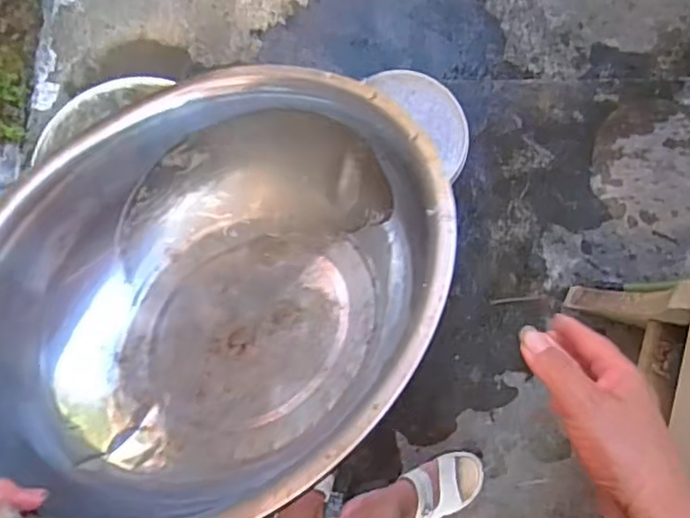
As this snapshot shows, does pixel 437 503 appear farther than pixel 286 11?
No

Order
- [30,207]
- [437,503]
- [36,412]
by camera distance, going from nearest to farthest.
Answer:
[36,412]
[30,207]
[437,503]

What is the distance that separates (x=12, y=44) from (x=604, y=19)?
1196 millimetres

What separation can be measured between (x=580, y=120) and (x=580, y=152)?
0.07 m

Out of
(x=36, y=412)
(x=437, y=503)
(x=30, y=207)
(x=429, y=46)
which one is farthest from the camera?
(x=429, y=46)

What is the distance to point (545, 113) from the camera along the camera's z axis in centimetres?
122.6

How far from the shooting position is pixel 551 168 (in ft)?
3.98

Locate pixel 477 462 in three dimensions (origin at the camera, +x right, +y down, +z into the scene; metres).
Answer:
(0.241, 0.365, 1.153)

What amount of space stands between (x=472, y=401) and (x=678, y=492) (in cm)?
88.0

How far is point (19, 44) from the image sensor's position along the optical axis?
51.93 inches

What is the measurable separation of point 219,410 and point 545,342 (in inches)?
12.24

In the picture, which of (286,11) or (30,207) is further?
(286,11)

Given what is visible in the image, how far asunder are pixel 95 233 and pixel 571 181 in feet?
2.90

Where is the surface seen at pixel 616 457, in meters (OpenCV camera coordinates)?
(0.141, 0.103, 0.321)

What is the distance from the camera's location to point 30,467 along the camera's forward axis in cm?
52.2

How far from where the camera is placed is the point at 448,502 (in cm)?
112.7

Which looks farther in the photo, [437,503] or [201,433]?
[437,503]

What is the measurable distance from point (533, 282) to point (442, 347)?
0.697ft

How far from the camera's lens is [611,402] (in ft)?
1.10

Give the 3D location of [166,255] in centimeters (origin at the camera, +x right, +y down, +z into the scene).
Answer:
(-16.9, -0.5, 66.4)

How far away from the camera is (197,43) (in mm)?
1350

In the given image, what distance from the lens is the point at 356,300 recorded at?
1.917ft

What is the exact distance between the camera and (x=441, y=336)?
47.28 inches
